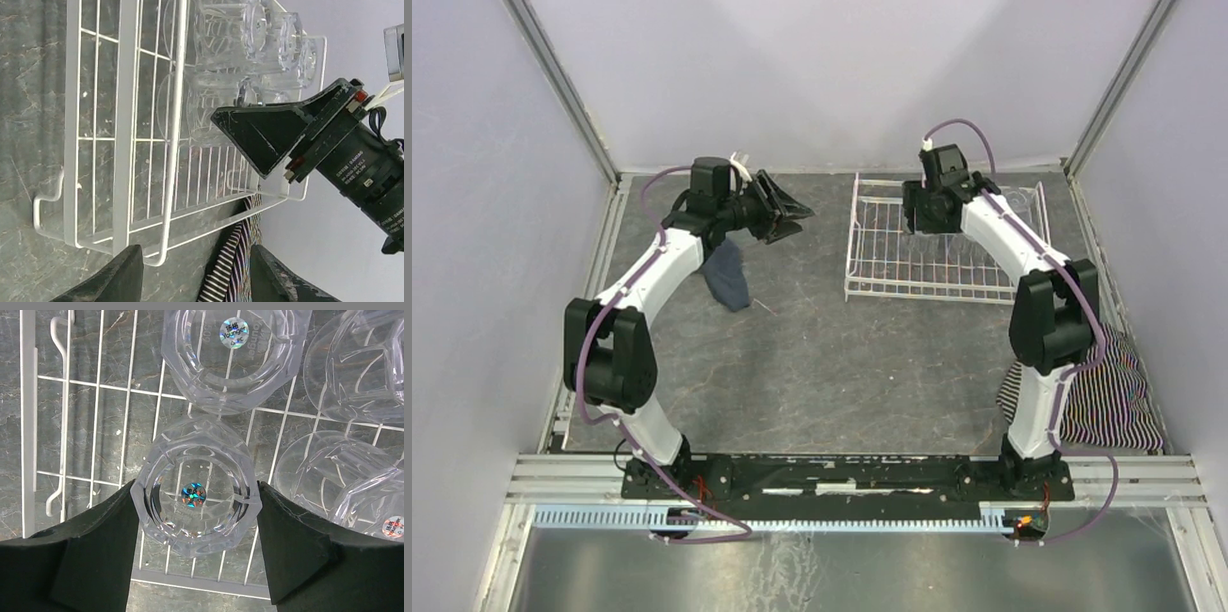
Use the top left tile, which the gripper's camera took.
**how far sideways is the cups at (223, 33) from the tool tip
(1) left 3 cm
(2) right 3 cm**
(2) right 3 cm

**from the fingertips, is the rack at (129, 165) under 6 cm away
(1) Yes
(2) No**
(2) No

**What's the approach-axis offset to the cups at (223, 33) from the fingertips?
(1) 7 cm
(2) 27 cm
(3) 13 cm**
(2) 27 cm

